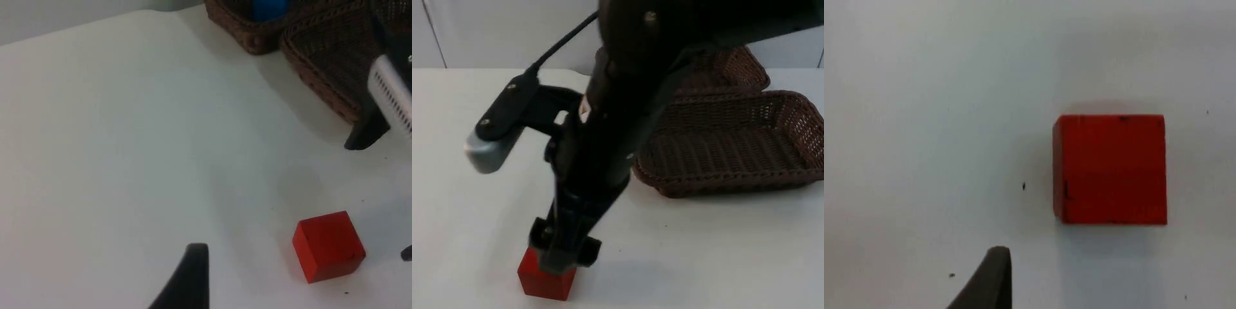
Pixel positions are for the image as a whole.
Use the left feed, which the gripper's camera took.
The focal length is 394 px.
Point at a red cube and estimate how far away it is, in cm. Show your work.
Pixel: (328, 246)
Endpoints: (321, 215), (336, 277)
Apparent size = sqrt((336 - 321)^2 + (277 - 215)^2) = 64 px
Actual size: about 6.4 cm
Depth = focal length * actual size / apparent size = 394 * 6.4 / 64 = 39.4 cm
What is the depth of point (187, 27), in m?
0.653
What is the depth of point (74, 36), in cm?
65.0
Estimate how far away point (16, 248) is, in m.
0.438
